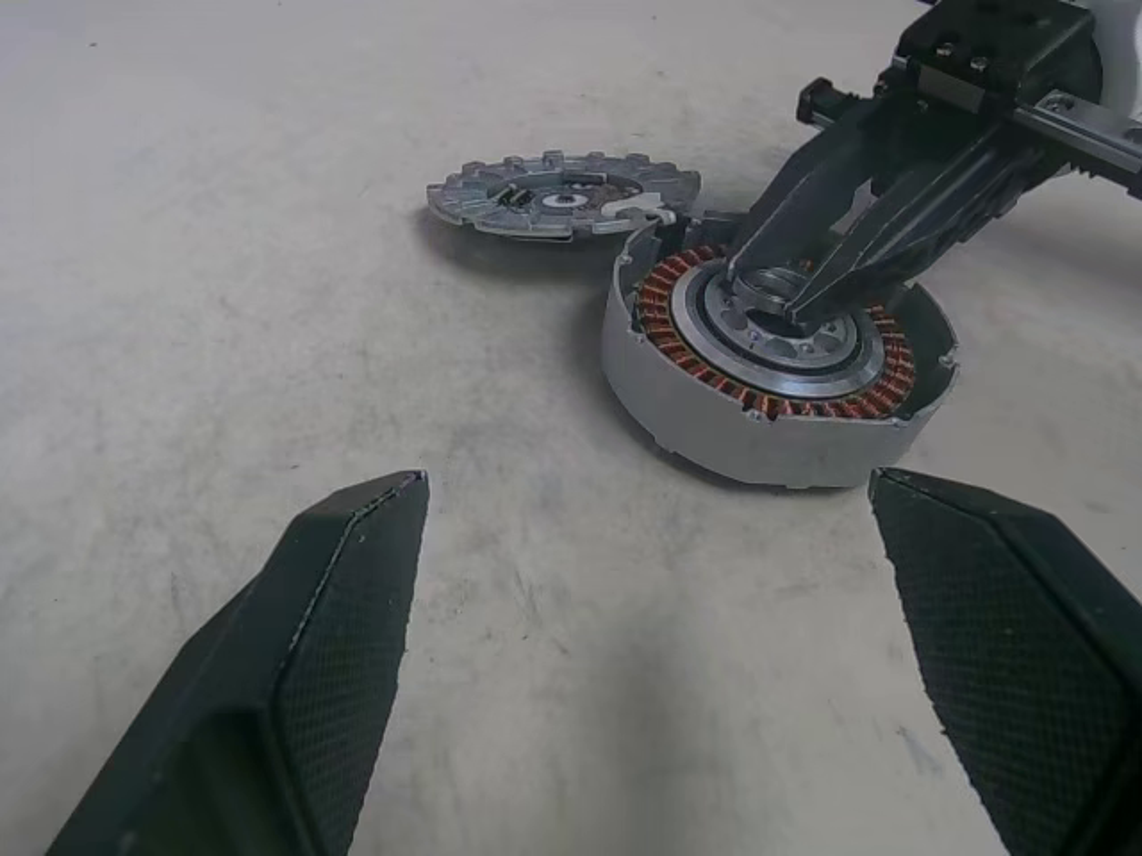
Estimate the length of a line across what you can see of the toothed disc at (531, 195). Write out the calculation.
Real span ≈ 7.8 cm
Endpoints: (427, 192), (694, 202)
Span in the image = √((694 − 427)² + (202 − 192)²) = 267 px
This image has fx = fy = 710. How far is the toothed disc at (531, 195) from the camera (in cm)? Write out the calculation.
Distance from the camera = focal length × real span / span in the image = 710 × 7.8 / 267 = 20.7 cm
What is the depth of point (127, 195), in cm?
20.7
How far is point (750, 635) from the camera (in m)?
0.136
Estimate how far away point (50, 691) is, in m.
0.114
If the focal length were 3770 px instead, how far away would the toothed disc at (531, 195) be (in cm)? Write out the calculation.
Distance from the camera = focal length × real span / span in the image = 3770 × 7.8 / 267 = 110.1 cm
